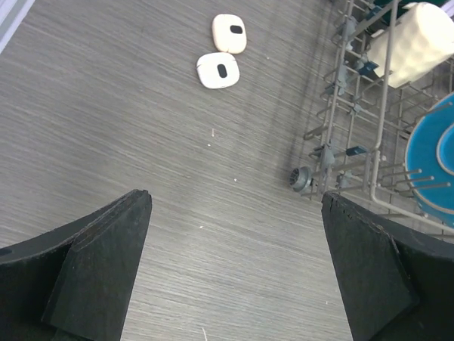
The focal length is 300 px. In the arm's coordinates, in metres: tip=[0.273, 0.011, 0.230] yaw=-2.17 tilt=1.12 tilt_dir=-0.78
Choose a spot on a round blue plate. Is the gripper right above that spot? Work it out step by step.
Round blue plate: pixel (446, 144)
Going straight down, the gripper lands at: (172, 213)
Error right in the image ≈ 0.324 m
Error up in the image ≈ 0.086 m
Image right, in the arm's axes = (cos(yaw), sin(yaw)) = (cos(-2.17), sin(-2.17)) = (-0.564, -0.826)
Image up, in the arm's axes = (-sin(yaw), cos(yaw)) = (0.826, -0.564)
Move = error right · image right + error up · image up = 0.324 · (-0.564, -0.826) + 0.086 · (0.826, -0.564) = (-0.112, -0.316) m
Target = tip + move = (0.273, 0.011) + (-0.112, -0.316) = (0.161, -0.305) m
Distance to move = √((-0.112)² + (-0.316)²) = 0.335 m
Lined up (within 0.02 m)? 0.335 ≥ 0.02, so no
